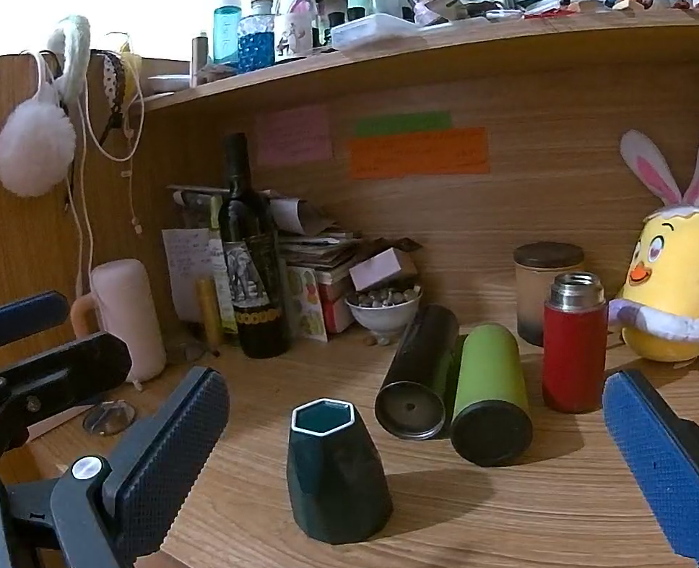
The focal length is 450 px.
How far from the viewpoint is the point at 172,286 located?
677 mm

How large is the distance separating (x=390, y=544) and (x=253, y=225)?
0.408m

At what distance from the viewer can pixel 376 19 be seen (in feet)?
1.115

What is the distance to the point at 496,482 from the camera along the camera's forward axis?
315 mm

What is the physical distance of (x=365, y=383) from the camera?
0.507m

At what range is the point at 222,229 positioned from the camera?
56.1 centimetres

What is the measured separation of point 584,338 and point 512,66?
1.047ft

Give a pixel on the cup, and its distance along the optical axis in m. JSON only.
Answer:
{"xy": [338, 480], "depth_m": 0.269}

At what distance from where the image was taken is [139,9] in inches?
31.82

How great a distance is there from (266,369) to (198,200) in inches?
10.59

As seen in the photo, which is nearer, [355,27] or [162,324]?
[355,27]

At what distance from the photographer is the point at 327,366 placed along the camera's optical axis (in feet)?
1.838

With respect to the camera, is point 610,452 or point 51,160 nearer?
point 610,452

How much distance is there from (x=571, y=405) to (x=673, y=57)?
0.406 meters

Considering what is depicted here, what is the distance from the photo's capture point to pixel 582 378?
361mm

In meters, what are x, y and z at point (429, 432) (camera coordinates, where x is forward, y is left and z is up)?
(0.388, -0.070, -0.137)

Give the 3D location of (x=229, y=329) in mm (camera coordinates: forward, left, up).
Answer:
(651, 181, -70)
